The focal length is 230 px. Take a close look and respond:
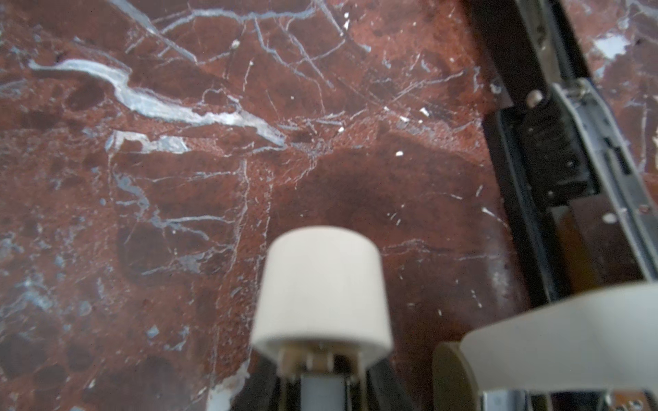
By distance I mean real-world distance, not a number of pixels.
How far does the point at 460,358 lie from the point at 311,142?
0.101 metres

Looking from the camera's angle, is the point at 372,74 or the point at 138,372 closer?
the point at 138,372

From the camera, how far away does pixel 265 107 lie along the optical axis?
114 mm

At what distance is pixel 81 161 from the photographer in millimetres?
105

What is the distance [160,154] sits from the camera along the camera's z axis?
0.108 metres

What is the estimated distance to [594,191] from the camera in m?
0.084

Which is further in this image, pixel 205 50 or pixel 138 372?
pixel 205 50

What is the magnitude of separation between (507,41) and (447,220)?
82 mm

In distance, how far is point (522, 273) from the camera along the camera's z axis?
4.24 inches

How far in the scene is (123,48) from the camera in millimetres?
115

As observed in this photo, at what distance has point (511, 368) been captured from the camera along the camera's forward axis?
6.4cm

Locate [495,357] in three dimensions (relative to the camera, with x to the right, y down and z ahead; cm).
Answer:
(5.3, 4.2, 6.9)

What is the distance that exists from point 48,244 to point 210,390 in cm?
9.1

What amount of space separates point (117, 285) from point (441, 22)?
20.0cm

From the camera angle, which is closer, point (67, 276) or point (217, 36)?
point (67, 276)

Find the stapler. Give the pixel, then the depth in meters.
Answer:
[556, 153], 0.093 meters

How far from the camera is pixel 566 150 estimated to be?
0.090m

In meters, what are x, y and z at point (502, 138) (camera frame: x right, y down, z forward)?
(0.086, -0.031, 0.110)
